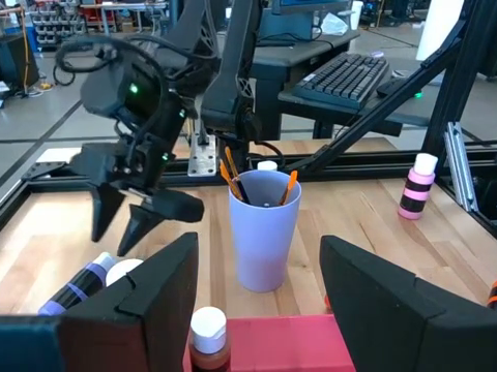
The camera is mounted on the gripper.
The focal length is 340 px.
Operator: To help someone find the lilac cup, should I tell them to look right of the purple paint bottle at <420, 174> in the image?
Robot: no
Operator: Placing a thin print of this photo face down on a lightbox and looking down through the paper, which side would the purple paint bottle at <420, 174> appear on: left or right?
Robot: left
